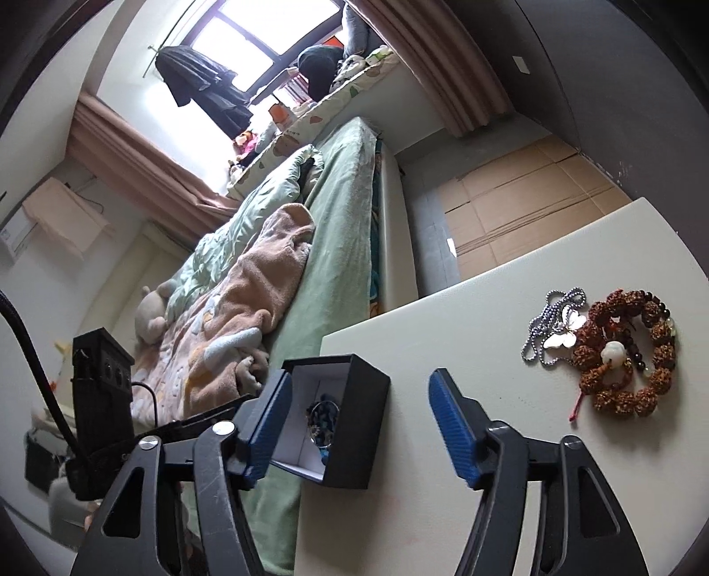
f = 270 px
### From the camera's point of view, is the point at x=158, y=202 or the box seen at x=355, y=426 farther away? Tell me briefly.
the point at x=158, y=202

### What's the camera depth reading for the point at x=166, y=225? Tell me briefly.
1.80 meters, roughly.

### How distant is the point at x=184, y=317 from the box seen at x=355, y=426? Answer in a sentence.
They're about 1.08 meters apart.

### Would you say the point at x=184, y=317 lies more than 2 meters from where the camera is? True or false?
False

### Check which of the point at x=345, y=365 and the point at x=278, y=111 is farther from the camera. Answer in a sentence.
That's the point at x=278, y=111.

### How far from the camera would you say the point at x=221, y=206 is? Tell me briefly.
Approximately 1.72 meters.

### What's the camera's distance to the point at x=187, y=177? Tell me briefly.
1.55 meters from the camera.

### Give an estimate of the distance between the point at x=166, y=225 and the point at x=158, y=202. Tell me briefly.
Straight line: 0.24 meters.

